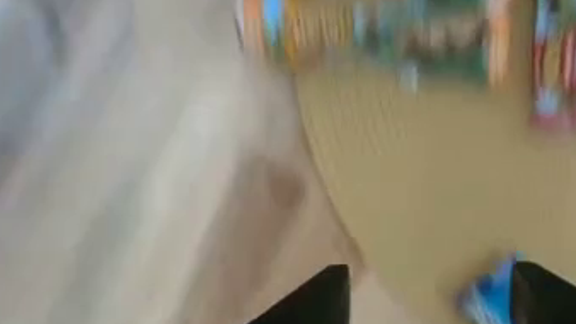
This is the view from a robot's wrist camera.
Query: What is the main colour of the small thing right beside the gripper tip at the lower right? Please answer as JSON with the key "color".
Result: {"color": "blue"}
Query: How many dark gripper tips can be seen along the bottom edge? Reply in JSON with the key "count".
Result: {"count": 2}
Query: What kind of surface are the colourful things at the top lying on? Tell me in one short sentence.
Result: They are on a tan, ribbed-looking surface with a curved edge.
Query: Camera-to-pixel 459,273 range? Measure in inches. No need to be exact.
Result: about 11 in
